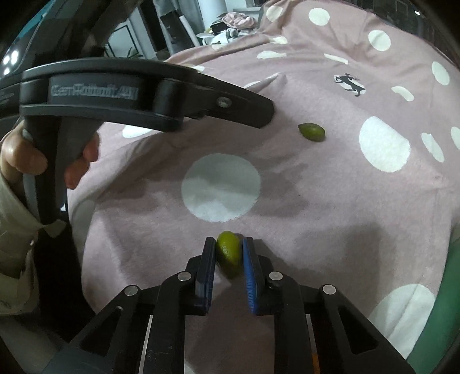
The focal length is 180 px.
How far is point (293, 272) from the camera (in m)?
0.112
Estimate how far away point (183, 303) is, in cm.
6.5
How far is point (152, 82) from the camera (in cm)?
4.5
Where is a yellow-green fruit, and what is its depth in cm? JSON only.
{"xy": [228, 253], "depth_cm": 11.0}
